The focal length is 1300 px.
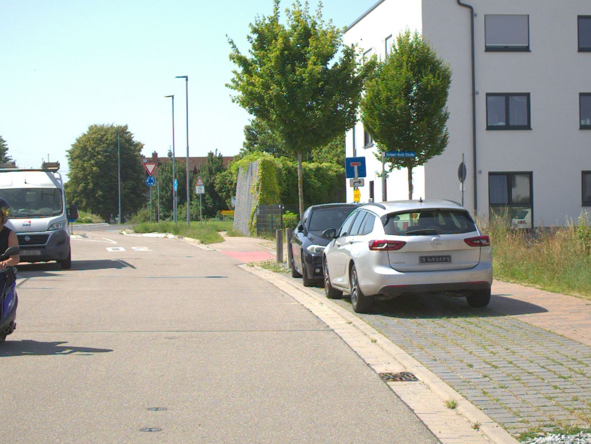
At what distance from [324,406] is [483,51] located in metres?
38.5

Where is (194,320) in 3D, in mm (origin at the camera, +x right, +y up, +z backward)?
(-1328, -1279, -17083)

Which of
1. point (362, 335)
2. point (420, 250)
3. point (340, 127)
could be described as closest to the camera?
point (362, 335)

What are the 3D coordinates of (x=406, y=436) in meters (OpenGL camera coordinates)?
(0.75, -1.43, -8.79)

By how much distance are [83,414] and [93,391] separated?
1134mm

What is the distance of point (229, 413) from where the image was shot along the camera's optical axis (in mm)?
9662

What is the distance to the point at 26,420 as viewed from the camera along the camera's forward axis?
935cm

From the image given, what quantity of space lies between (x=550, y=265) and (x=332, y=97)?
799cm

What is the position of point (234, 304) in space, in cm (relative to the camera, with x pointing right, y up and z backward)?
(-93, -125, -1991)

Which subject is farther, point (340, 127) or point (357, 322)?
point (340, 127)

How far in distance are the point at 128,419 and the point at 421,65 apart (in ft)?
95.8

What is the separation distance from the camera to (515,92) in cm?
4741

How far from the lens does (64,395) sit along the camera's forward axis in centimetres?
1050

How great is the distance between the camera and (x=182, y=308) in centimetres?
1912

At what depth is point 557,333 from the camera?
47.6ft

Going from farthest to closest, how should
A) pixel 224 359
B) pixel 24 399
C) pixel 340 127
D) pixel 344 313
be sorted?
pixel 340 127, pixel 344 313, pixel 224 359, pixel 24 399

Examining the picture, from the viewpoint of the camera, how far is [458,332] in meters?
14.9

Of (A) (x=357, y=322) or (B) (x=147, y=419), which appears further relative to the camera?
(A) (x=357, y=322)

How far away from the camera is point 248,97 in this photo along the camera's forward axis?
3033cm

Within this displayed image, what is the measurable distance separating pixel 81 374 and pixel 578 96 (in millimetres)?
38395

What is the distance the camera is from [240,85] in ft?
99.6

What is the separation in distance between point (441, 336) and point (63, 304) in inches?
290

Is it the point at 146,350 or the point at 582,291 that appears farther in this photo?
the point at 582,291
